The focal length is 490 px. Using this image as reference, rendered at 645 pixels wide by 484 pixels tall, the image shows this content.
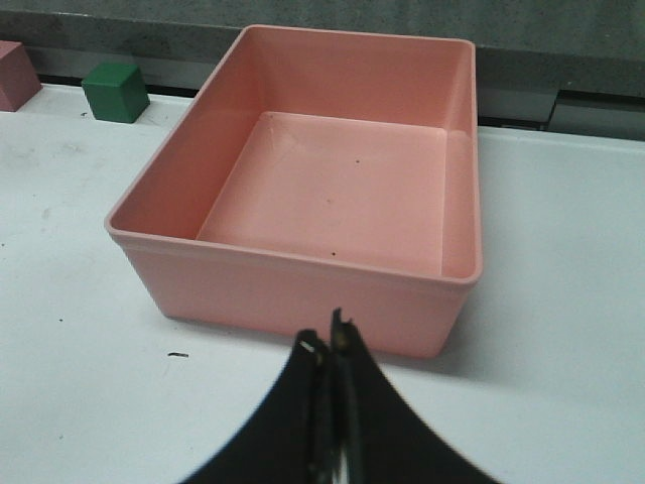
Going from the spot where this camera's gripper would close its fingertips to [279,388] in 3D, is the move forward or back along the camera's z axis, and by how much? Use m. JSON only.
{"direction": "back", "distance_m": 0.030}

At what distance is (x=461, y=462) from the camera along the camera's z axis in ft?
0.21

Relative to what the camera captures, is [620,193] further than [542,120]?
No

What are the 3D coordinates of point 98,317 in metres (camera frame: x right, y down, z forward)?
(-0.175, 0.068, 0.394)

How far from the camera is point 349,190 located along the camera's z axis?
49.5 cm

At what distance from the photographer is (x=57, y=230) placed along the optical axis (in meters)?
0.46

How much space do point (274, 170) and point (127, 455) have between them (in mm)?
293

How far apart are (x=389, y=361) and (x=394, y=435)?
30.2 cm

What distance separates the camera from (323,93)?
56.5 centimetres

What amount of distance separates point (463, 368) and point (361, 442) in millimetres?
313

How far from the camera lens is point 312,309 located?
341mm

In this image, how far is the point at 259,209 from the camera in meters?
0.47

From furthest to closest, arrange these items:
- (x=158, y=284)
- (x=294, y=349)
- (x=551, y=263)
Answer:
(x=551, y=263) → (x=158, y=284) → (x=294, y=349)

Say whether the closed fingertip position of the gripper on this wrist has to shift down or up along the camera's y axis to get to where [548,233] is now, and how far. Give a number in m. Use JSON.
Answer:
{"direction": "up", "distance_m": 0.029}

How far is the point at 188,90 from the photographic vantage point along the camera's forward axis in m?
0.62

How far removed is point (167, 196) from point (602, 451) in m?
0.35

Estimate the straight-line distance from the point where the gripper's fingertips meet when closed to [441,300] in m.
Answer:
0.20

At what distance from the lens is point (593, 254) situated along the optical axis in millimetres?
436

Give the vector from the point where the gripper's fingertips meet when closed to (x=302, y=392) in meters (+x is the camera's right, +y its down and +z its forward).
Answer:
(-0.006, -0.004, -0.032)

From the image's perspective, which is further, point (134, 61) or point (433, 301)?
point (134, 61)

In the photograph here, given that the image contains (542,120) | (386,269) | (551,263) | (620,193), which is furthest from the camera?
(542,120)

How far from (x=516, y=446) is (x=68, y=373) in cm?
31.1

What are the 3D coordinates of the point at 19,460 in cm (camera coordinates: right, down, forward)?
(-19.0, 14.6, 31.7)

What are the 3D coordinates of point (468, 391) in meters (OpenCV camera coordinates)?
(0.103, 0.112, 0.347)

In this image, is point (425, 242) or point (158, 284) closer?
point (158, 284)

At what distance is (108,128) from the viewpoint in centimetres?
57.8

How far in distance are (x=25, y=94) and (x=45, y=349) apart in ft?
1.27
